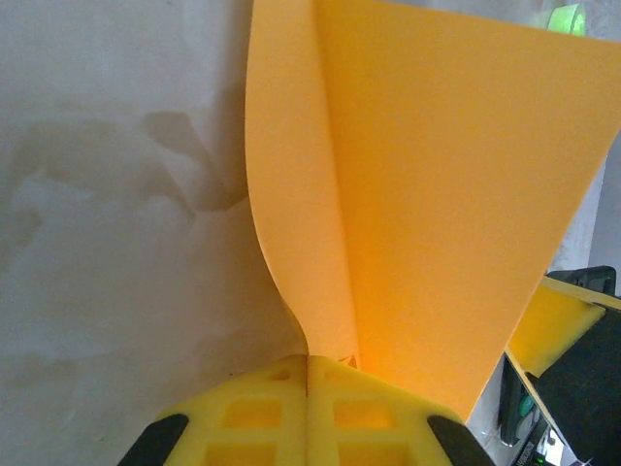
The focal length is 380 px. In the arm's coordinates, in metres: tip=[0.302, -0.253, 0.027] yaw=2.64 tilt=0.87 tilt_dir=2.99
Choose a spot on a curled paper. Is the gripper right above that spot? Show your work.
Curled paper: at (437, 194)
Where the gripper would land: (273, 358)
Gap right in the image ~ 0.033 m
Gap up in the image ~ 0.043 m
Image right, in the arm's axes = (cos(yaw), sin(yaw)) = (cos(2.64), sin(2.64)) = (-0.877, 0.481)
Image up, in the arm's axes = (-sin(yaw), cos(yaw)) = (-0.481, -0.877)
Move = gap right * image right + gap up * image up = 0.033 * (-0.877, 0.481) + 0.043 * (-0.481, -0.877) = (-0.050, -0.022) m
Goal = tip + move = (0.302, -0.253) + (-0.050, -0.022) = (0.252, -0.275) m
Distance to move = sqrt((-0.050)**2 + (-0.022)**2) = 0.055 m
Lined up (within 0.02 m)? 0.055 >= 0.02, so no
